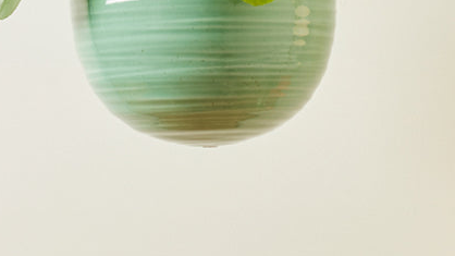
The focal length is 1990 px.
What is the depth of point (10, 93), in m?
1.906
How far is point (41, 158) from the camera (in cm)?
190.9
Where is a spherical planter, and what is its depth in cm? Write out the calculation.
Position in the image: (197, 40)
Edges: (72, 12), (324, 66)
Apparent size = sqrt((324 - 72)^2 + (66 - 12)^2) = 258 px
Actual size: about 20.6 cm
Depth = focal length * actual size / apparent size = 1990 * 20.6 / 258 = 158.9 cm
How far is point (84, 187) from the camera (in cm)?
190.8
